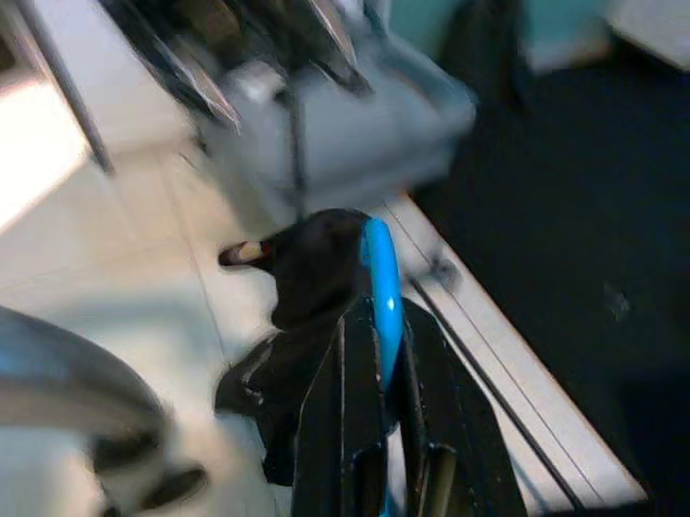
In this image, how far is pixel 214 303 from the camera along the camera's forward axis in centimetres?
103.3

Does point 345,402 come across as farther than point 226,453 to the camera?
No

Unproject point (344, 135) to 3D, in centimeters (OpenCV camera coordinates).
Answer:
(0.0, -23.6, 87.2)

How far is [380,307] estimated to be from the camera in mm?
86

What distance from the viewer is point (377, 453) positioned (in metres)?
0.07

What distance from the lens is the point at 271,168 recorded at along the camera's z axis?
0.84 metres

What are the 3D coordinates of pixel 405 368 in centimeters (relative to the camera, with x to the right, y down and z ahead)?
(1.1, 2.1, 7.7)

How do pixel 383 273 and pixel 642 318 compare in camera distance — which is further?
pixel 642 318

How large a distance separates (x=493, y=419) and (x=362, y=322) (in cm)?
3.0

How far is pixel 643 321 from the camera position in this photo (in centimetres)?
102.1

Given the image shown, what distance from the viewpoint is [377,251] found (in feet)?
0.32

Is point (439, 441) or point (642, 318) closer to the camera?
point (439, 441)

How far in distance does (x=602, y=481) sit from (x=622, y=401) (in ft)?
0.58

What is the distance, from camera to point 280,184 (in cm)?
88.6

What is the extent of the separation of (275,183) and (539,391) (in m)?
0.72

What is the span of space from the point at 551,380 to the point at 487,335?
163 mm

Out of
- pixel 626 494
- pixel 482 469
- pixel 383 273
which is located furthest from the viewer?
pixel 626 494

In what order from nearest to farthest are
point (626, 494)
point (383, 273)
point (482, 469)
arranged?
1. point (482, 469)
2. point (383, 273)
3. point (626, 494)

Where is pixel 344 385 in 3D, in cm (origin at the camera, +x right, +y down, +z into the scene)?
(0.0, 2.3, 7.4)

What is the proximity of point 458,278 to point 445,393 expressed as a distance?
1048mm

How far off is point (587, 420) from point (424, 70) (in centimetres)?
83.5

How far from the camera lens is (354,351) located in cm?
8.0

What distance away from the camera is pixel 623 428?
88.8 cm
